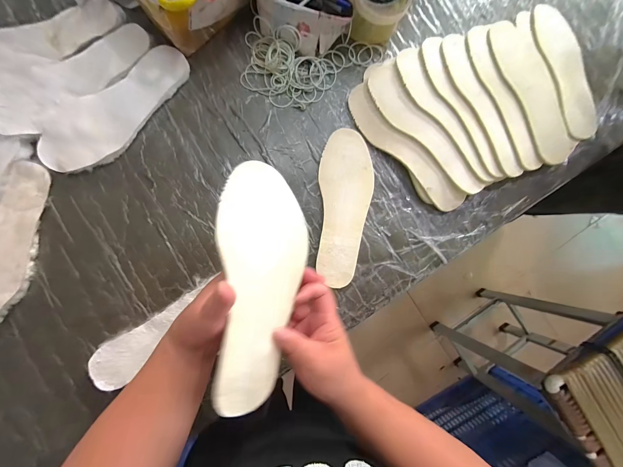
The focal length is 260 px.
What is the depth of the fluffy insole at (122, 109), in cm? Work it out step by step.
Edges: (38, 158), (190, 71)
Physical size ≈ 27.5 cm
Apparent size = √((190 − 38)² + (158 − 71)²) = 175 px
Distance = focal length × physical size ÷ apparent size = 260 × 27.5 ÷ 175 = 40.9 cm
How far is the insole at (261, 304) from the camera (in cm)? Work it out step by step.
Edges: (259, 160), (253, 412)
Physical size ≈ 25.9 cm
Apparent size = √((259 − 253)² + (412 − 160)²) = 252 px
Distance = focal length × physical size ÷ apparent size = 260 × 25.9 ÷ 252 = 26.7 cm
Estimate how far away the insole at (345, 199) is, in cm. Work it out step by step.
Edges: (347, 128), (344, 287)
Physical size ≈ 26.1 cm
Apparent size = √((347 − 344)² + (287 − 128)²) = 159 px
Distance = focal length × physical size ÷ apparent size = 260 × 26.1 ÷ 159 = 42.7 cm
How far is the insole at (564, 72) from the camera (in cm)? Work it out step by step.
Edges: (542, 4), (590, 138)
Physical size ≈ 24.6 cm
Apparent size = √((590 − 542)² + (138 − 4)²) = 142 px
Distance = focal length × physical size ÷ apparent size = 260 × 24.6 ÷ 142 = 45.0 cm
